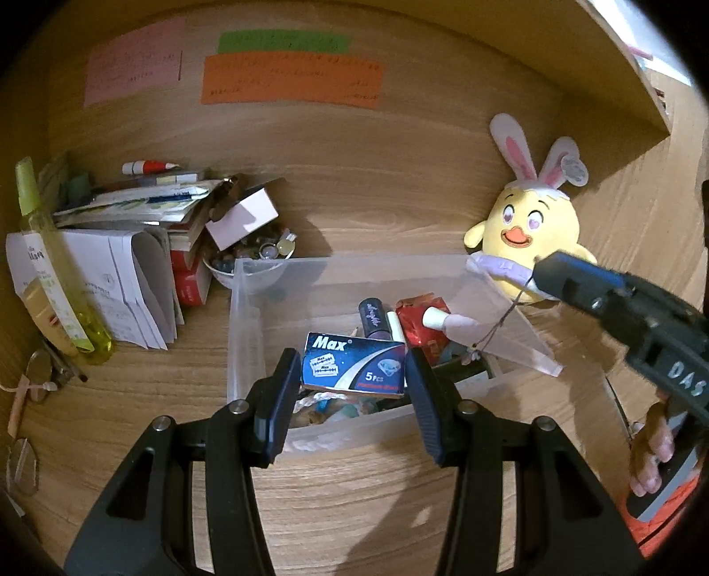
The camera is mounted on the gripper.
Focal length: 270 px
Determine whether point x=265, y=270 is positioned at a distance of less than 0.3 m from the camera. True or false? true
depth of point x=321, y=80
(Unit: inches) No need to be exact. 10 in
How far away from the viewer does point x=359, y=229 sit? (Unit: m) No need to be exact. 0.38 m
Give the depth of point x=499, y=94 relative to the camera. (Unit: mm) 278 mm
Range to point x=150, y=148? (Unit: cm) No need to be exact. 23 cm
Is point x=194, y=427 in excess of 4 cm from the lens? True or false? true
